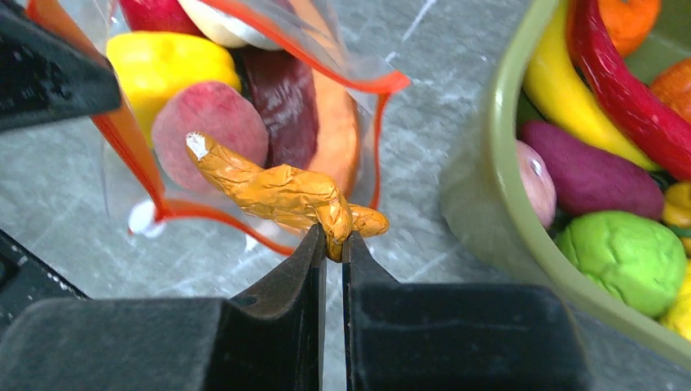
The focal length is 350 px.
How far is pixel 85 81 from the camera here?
100 millimetres

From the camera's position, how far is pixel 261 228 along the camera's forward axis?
0.29 m

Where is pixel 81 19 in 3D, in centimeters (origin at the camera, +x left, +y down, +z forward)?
(24.2, -15.6, 31.4)

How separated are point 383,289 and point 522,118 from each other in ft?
0.93

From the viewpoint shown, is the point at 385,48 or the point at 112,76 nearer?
the point at 112,76

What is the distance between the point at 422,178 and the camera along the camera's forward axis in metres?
0.30

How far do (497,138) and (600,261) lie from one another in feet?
0.46

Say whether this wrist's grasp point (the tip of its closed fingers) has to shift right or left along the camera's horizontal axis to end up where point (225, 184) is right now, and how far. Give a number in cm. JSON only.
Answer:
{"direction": "left", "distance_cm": 4.7}

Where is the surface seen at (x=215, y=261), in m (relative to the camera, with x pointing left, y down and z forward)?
(0.111, 0.055, 0.286)

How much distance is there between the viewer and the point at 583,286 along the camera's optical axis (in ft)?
0.40

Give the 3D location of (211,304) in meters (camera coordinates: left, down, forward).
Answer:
(0.013, 0.010, 0.033)

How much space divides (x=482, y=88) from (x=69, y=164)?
1.184ft

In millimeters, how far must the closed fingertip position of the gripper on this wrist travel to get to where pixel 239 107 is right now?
130

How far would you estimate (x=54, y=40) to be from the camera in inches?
3.59

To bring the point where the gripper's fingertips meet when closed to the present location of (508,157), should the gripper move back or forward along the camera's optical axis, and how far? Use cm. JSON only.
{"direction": "back", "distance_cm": 2.1}

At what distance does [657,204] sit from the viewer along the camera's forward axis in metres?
0.23

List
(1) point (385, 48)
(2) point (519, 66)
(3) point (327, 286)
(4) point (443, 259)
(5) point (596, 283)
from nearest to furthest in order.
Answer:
(3) point (327, 286) < (2) point (519, 66) < (5) point (596, 283) < (4) point (443, 259) < (1) point (385, 48)

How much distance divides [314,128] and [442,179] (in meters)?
0.11

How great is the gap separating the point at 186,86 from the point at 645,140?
31.0 centimetres

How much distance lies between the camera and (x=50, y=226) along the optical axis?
28.8 centimetres

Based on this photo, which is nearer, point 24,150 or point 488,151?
point 488,151

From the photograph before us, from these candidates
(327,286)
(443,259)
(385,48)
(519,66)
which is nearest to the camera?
(327,286)

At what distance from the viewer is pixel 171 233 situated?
0.29 m

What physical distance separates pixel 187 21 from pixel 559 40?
26.1 centimetres

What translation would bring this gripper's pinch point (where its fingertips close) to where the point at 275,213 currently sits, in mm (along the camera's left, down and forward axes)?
(26, -10, 0)

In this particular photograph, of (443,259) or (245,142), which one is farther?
(443,259)

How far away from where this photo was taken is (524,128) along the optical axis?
0.26 metres
